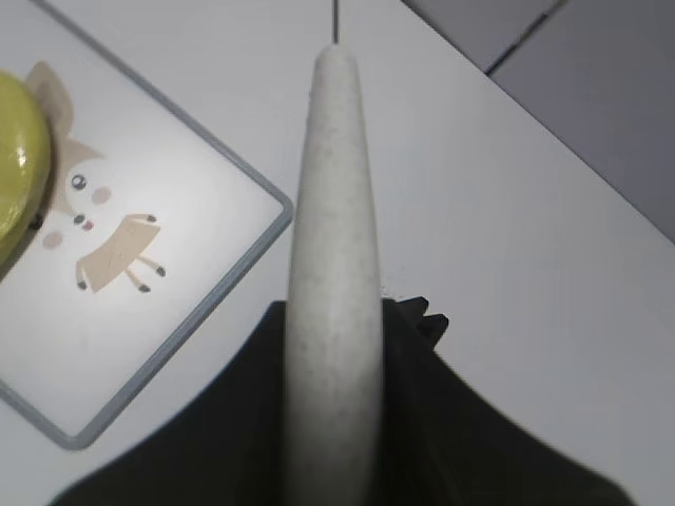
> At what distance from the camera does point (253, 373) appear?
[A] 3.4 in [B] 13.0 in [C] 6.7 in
[A]
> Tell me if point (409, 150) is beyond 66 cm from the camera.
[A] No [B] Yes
[A]
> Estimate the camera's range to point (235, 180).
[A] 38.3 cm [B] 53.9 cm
[A]
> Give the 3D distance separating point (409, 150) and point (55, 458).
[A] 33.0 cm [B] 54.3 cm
[A]
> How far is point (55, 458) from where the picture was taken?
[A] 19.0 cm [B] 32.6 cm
[B]
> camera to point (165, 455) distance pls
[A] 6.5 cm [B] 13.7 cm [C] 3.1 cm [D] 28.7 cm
[A]
